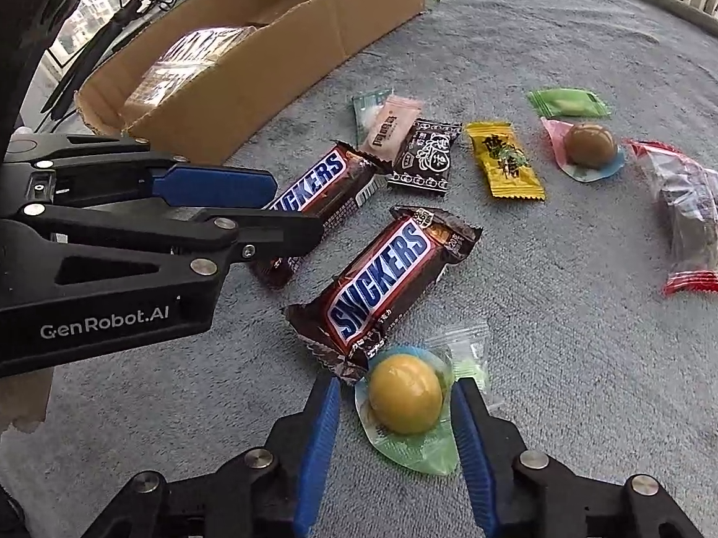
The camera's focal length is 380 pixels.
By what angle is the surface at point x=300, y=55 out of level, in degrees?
83

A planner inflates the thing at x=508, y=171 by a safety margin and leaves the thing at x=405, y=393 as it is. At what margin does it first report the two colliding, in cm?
8.4

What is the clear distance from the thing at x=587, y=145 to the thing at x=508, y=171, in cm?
2.3

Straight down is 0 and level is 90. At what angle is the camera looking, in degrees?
29

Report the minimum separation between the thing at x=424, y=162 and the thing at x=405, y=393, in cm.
8.1

